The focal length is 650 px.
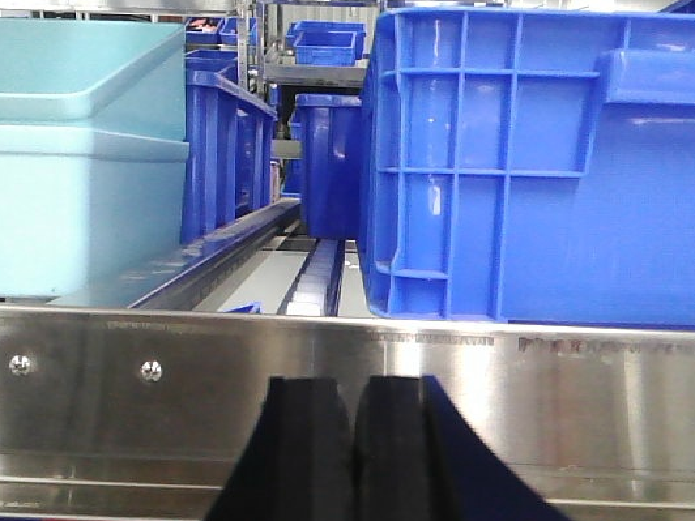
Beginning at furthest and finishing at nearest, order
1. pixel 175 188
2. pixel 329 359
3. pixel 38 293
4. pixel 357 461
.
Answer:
pixel 175 188, pixel 38 293, pixel 329 359, pixel 357 461

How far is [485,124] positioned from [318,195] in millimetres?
496

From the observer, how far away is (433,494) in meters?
0.09

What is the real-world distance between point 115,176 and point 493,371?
0.28 metres

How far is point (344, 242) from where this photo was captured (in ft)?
2.65

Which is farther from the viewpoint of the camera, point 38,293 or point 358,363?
point 38,293

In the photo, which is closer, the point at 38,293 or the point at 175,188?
the point at 38,293

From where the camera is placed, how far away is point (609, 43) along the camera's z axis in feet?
1.05

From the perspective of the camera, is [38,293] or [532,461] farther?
[38,293]

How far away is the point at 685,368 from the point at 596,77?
0.473ft

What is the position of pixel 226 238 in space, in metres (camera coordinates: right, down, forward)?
(-0.113, -0.021, 0.605)

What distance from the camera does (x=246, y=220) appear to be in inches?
30.94

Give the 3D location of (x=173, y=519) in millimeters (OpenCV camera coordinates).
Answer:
(-79, 117, 296)

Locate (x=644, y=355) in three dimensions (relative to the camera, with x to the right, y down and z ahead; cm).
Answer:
(13.0, 4.2, 28.6)

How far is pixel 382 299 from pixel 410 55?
0.13 metres

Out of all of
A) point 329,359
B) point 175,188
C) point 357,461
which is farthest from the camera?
point 175,188

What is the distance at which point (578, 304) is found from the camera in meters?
0.35

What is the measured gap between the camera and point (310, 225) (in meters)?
0.83

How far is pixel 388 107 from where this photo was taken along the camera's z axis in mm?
343

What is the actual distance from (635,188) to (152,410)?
0.865 feet

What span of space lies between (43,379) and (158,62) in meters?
0.30

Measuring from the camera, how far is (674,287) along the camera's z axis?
35.2cm

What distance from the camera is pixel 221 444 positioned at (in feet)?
0.96
